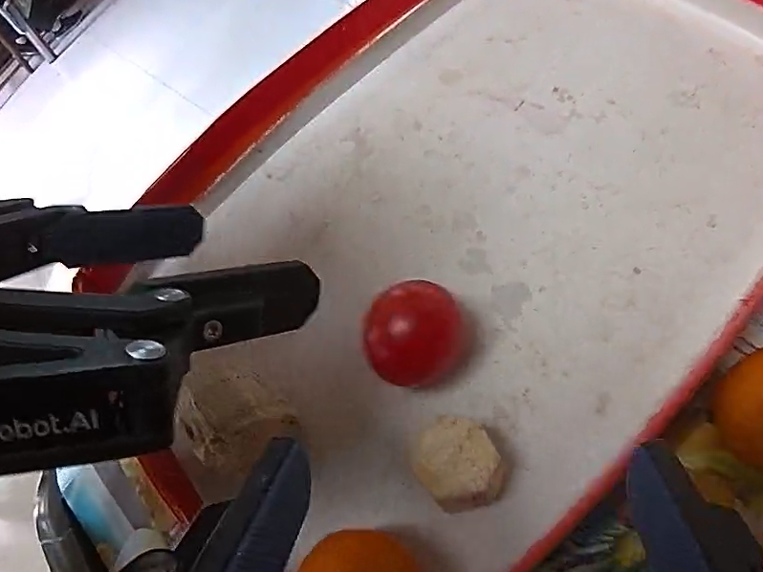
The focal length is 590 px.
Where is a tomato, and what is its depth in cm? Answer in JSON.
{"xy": [414, 329], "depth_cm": 17.3}
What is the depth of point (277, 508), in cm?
9.6
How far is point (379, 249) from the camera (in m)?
0.214
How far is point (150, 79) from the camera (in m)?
1.956
